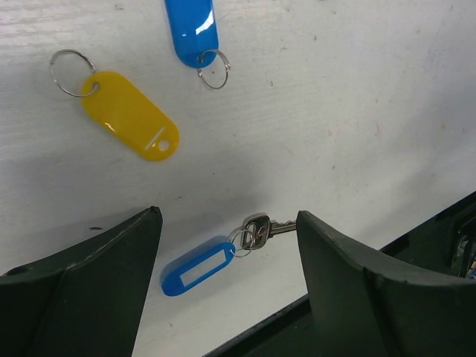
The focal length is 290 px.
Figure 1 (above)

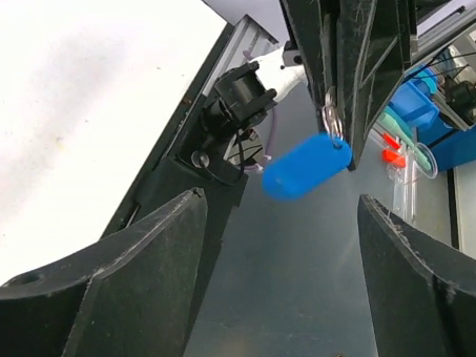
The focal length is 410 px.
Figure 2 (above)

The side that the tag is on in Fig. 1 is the left.
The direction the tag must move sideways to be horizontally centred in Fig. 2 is left.
